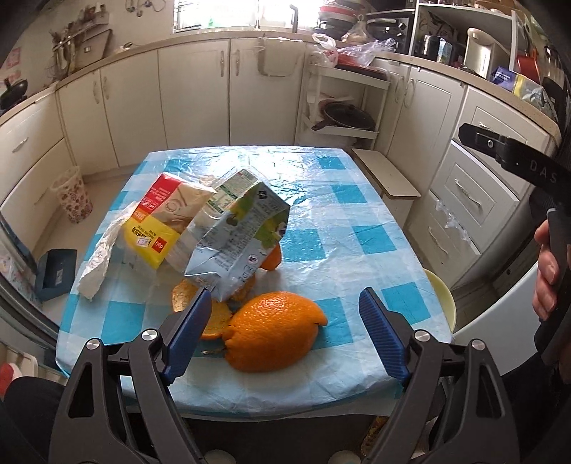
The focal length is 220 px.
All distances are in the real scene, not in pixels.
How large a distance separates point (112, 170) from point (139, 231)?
1.303m

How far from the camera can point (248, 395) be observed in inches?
6.01

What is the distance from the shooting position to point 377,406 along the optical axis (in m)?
0.180

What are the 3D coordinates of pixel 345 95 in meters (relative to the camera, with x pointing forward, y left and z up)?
(0.995, -0.333, 0.740)

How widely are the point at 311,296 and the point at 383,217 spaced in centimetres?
19.8

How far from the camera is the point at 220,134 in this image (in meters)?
1.075

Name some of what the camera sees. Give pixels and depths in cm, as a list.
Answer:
- white wrapper (100, 260): 19.8 cm
- yellow-and-red packet (161, 222): 22.0 cm
- checked table (357, 222): 33.1 cm
- crushed pale blue carton (238, 242): 21.3 cm

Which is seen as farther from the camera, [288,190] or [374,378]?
[288,190]

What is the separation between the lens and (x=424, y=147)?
0.697 metres

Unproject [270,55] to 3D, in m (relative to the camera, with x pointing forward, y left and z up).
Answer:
(0.723, 0.058, 0.762)

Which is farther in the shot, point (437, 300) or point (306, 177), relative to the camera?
point (306, 177)

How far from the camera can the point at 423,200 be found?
0.739 m

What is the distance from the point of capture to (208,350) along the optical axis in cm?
18.0

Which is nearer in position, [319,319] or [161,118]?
[319,319]

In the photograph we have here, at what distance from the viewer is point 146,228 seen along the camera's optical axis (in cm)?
21.8

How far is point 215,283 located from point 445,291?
0.556 m

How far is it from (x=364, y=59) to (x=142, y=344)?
1.146 meters

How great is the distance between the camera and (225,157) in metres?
0.441
